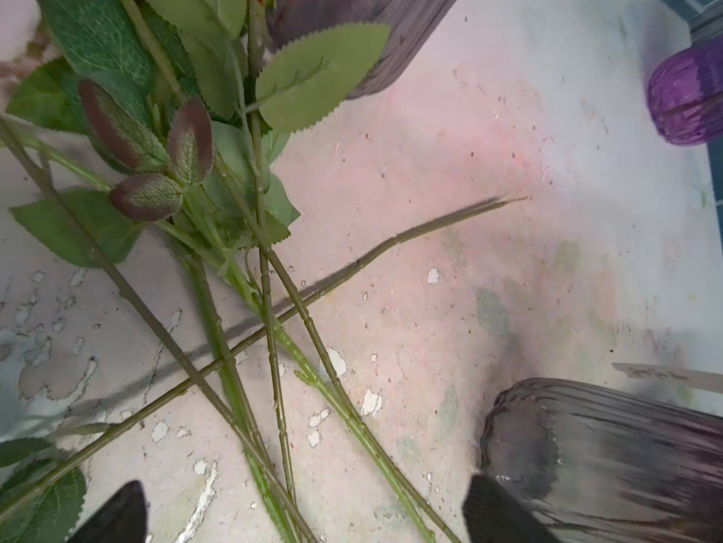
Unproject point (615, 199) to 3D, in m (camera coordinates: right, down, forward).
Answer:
(0.262, -0.070, 0.437)

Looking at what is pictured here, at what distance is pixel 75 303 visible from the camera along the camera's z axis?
0.15m

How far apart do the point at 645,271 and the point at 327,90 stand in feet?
1.43

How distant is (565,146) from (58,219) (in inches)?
16.73

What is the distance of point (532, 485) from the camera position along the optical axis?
23.6cm

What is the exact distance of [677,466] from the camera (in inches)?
7.85

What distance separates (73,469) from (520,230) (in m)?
0.34

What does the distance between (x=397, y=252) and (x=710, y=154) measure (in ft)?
2.22

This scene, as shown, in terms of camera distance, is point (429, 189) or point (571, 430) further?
point (429, 189)

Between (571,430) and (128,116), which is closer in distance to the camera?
(128,116)

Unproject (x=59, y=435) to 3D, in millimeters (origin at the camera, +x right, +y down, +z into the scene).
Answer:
(-126, 64, 133)

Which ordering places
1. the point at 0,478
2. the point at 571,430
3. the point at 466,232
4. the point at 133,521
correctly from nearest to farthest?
1. the point at 133,521
2. the point at 0,478
3. the point at 571,430
4. the point at 466,232

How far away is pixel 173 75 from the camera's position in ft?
0.47

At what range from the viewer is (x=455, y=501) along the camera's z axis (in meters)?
0.25

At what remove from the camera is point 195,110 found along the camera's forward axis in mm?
134

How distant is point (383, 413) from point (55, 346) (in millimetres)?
178

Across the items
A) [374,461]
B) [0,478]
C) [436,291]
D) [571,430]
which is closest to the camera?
[0,478]

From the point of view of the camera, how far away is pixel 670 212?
1.666 feet

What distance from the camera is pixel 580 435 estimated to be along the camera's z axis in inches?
8.85

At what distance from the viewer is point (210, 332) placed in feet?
0.58

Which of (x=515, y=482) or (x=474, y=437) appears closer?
(x=515, y=482)

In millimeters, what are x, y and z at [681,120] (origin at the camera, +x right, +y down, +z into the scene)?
(374, -168, 511)

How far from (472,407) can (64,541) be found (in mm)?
245
